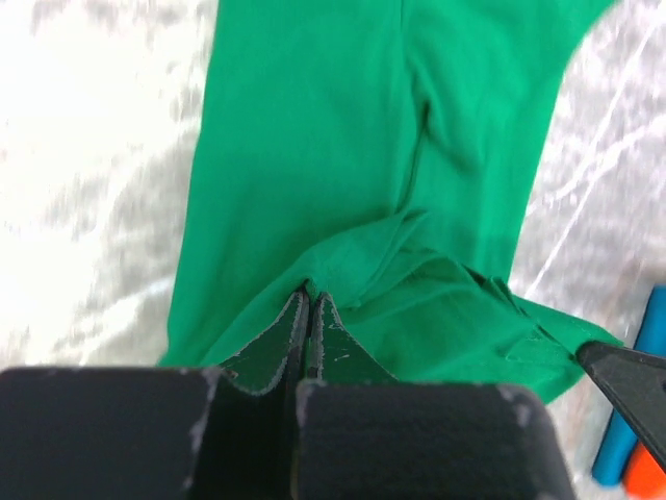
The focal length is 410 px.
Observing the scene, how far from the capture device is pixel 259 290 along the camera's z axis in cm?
22.7

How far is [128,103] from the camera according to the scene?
191 millimetres

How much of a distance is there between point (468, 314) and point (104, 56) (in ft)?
0.73

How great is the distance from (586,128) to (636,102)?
6.1cm

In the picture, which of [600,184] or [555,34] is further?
[600,184]

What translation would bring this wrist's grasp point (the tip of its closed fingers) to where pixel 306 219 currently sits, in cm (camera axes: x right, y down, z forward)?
(-0.8, -3.7, 8.3)

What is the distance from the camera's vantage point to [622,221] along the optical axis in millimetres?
362

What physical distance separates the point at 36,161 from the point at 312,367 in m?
0.17

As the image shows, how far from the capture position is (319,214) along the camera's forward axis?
0.770 ft

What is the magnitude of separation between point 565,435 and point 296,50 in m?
0.43

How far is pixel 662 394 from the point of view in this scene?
0.18m

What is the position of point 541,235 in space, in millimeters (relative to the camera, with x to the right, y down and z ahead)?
(168, -13, 324)

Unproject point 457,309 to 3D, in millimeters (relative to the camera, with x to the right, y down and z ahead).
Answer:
(71, 32, 229)

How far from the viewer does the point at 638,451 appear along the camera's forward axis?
41.2 centimetres

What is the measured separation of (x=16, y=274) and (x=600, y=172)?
16.02 inches

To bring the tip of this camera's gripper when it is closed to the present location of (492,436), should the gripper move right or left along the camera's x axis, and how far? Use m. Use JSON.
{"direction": "right", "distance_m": 0.018}

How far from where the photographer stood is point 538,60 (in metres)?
0.27

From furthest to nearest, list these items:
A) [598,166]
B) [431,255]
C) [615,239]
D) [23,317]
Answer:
[615,239] → [598,166] → [431,255] → [23,317]

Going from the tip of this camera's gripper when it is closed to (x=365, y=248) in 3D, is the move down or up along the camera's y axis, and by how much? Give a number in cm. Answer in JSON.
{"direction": "up", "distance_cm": 2.0}

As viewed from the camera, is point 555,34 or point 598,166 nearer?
point 555,34

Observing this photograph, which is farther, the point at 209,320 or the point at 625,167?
the point at 625,167

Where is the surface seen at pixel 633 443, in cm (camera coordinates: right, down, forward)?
(31.1, 19.6, 41.5)

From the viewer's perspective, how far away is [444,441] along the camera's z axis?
30 millimetres

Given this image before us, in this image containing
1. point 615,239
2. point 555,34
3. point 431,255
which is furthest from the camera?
point 615,239

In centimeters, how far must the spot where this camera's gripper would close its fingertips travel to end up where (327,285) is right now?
5.6

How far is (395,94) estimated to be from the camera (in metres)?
0.23

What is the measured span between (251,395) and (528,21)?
0.30m
